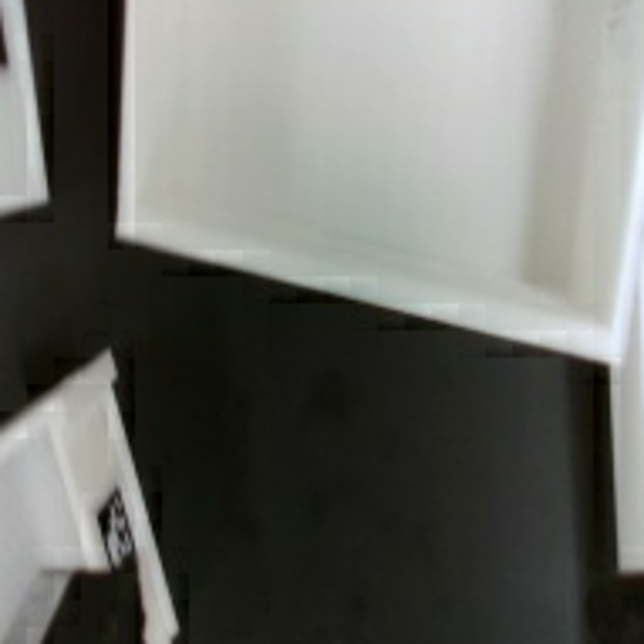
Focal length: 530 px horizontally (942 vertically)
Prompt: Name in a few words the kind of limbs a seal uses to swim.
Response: Its flippers

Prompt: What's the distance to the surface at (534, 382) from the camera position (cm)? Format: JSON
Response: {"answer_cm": 24.0}

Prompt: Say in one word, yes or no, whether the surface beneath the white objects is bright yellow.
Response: No

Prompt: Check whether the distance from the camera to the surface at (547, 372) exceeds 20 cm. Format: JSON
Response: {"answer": true}

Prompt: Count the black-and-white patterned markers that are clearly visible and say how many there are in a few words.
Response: Just one

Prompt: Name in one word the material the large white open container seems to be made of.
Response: Plastic

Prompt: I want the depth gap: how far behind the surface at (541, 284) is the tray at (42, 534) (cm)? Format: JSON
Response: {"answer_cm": 12.3}

